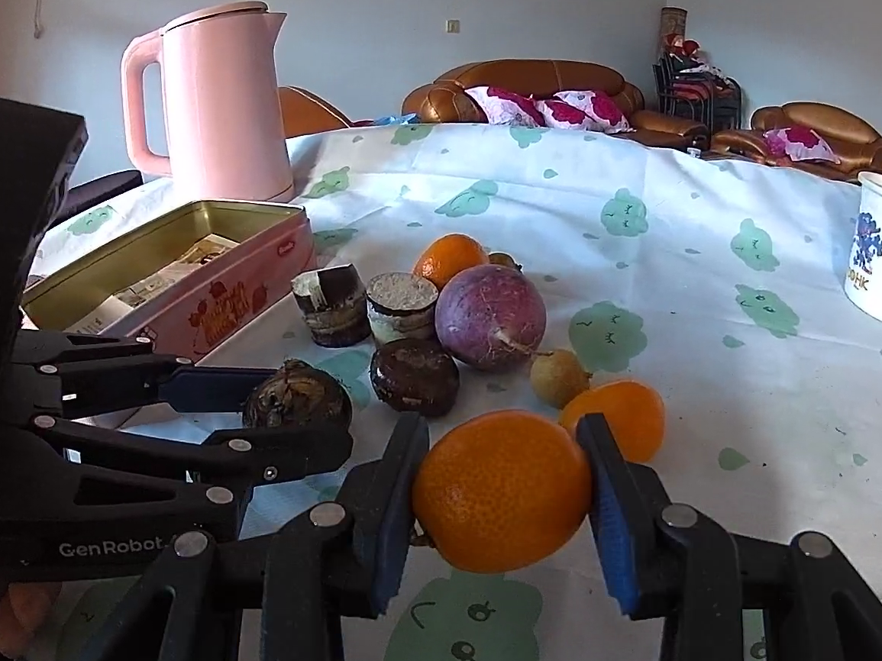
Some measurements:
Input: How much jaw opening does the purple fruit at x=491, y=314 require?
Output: It's about 5.0 centimetres across.
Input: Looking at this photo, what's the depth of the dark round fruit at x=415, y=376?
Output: Close to 19.0 centimetres.
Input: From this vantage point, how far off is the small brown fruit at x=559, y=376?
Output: Maybe 19.4 centimetres.
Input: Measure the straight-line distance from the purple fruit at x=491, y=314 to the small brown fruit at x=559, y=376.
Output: 4.0 centimetres
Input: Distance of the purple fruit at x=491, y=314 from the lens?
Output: Estimated at 20.2 centimetres.
